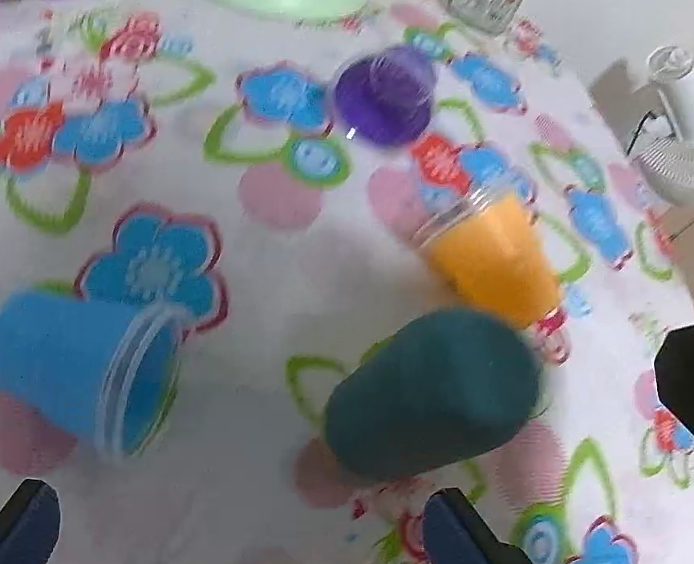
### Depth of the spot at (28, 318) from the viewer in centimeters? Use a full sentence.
The distance between the lens and the spot at (28, 318) is 17.9 centimeters.

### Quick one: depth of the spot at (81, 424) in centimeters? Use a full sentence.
The camera sees the spot at (81, 424) at a depth of 16.8 centimeters.

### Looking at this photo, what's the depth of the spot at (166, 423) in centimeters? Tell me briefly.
The spot at (166, 423) is at a depth of 22.6 centimeters.

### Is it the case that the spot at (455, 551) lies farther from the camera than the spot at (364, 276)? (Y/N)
N

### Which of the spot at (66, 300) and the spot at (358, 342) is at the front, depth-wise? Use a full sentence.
Looking at the spot at (66, 300) and the spot at (358, 342), the camera sits closer to the spot at (66, 300).

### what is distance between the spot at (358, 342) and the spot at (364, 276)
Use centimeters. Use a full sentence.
distance from the spot at (358, 342) to the spot at (364, 276) is roughly 4.4 centimeters

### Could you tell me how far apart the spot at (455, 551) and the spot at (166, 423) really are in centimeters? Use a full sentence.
The distance from the spot at (455, 551) to the spot at (166, 423) is 17.6 centimeters.

